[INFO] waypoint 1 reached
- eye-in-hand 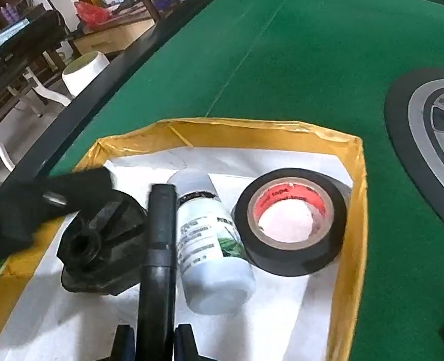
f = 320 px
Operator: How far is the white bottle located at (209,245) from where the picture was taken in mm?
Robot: 141 millimeters
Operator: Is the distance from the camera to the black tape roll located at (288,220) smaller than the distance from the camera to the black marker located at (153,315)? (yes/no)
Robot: no
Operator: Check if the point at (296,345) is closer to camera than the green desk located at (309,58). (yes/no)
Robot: yes
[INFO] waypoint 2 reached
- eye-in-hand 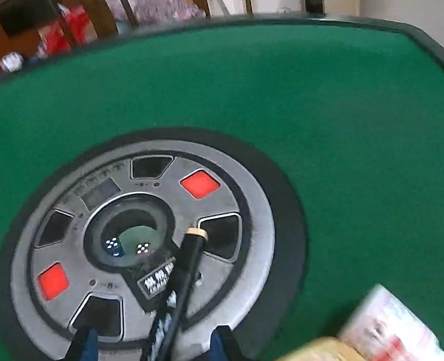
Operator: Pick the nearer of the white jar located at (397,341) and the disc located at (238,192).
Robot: the white jar
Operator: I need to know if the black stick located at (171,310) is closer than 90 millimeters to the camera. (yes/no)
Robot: no
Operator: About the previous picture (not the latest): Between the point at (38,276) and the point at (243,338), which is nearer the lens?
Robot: the point at (243,338)
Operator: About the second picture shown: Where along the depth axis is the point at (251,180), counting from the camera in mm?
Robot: 232 millimeters
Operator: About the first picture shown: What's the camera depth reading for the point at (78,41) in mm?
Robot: 2177 millimeters
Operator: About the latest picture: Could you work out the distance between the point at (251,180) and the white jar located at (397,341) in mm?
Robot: 148 millimeters
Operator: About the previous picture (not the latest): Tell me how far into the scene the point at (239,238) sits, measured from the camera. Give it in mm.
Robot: 154 millimeters
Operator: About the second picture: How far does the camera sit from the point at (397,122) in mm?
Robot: 275 millimeters
